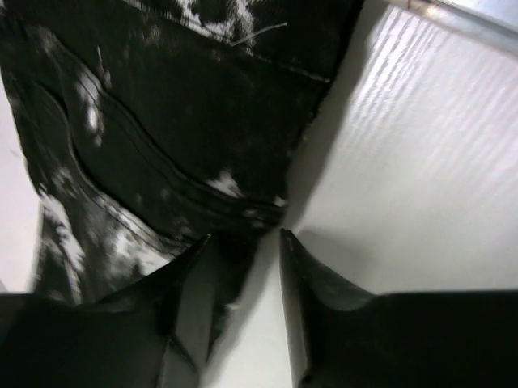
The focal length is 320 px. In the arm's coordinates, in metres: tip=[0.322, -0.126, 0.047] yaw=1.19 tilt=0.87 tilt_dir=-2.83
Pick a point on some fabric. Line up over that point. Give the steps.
Fabric: at (187, 121)
Going straight down, the gripper lands at: (249, 237)
Error right in the image ≈ -0.008 m
Error up in the image ≈ 0.053 m
Image right, in the arm's axes = (cos(yaw), sin(yaw)) = (cos(1.19), sin(1.19)) = (0.372, 0.928)
Image up, in the arm's axes = (-sin(yaw), cos(yaw)) = (-0.928, 0.372)
Move = error right × image right + error up × image up = -0.008 × (0.372, 0.928) + 0.053 × (-0.928, 0.372) = (-0.052, 0.012) m
Target = tip + move = (0.322, -0.126) + (-0.052, 0.012) = (0.270, -0.114) m
Distance to move = √((-0.052)² + 0.012²) = 0.053 m
Lined up before moving (within 0.02 m)? 0.053 ≥ 0.02, so no
